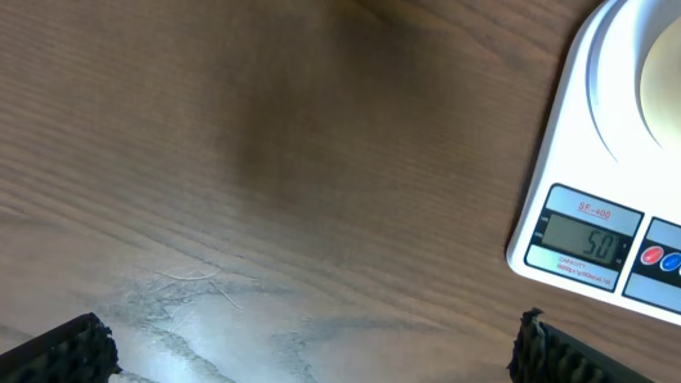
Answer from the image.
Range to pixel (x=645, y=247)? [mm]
279 mm
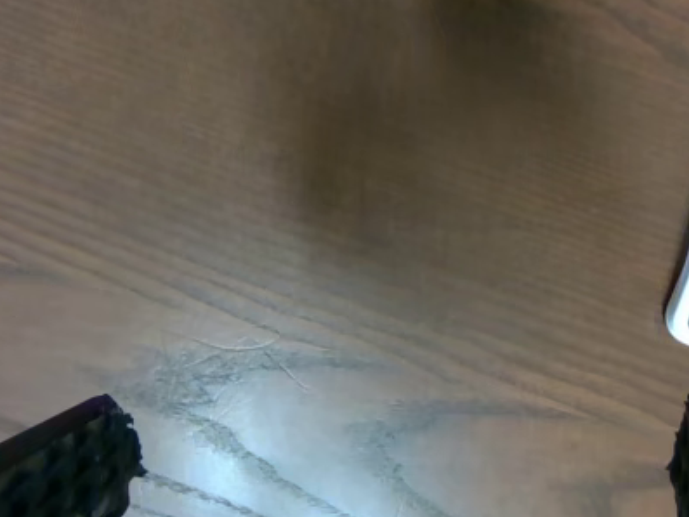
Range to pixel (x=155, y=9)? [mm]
261 mm
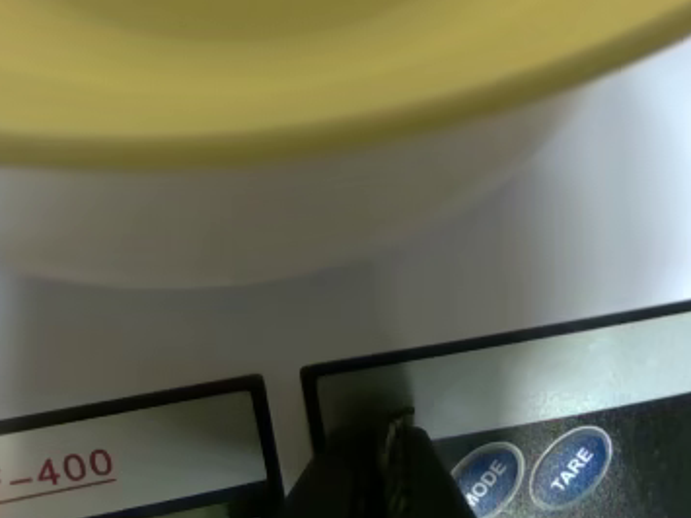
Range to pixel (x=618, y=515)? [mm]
101 mm
